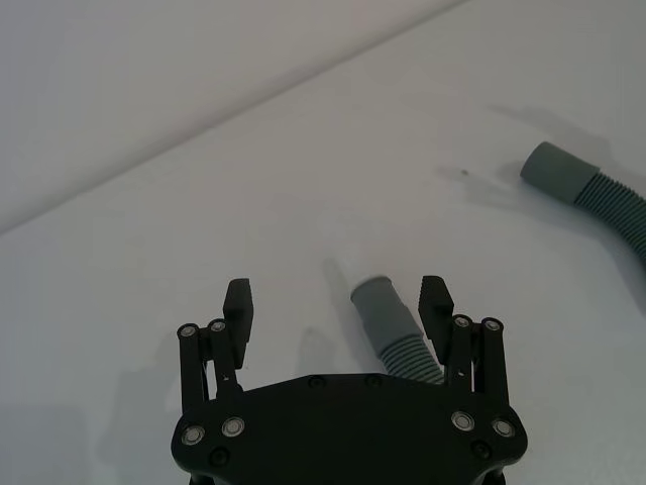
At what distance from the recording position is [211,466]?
0.09 meters

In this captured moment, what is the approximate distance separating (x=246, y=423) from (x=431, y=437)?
47mm

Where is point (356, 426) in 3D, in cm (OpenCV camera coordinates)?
(0.9, 4.6, 10.0)

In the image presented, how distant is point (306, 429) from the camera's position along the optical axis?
0.10m

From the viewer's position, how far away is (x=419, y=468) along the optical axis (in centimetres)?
9.0

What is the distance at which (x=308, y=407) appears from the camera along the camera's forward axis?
0.345 ft

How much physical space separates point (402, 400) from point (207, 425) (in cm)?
5.2

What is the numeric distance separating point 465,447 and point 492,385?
34 mm

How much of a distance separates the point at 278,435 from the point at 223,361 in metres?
0.05

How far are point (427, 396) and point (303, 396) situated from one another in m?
0.03

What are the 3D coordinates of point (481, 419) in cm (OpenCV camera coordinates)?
(4.2, 4.6, 10.3)

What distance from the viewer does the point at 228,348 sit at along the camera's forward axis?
142 millimetres

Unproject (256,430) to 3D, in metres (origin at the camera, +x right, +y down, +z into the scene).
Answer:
(-0.017, 0.048, 0.101)

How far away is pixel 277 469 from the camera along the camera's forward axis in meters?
0.09

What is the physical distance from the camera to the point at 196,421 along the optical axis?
0.10m

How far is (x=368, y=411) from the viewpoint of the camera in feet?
0.34

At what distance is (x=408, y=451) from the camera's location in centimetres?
9.3
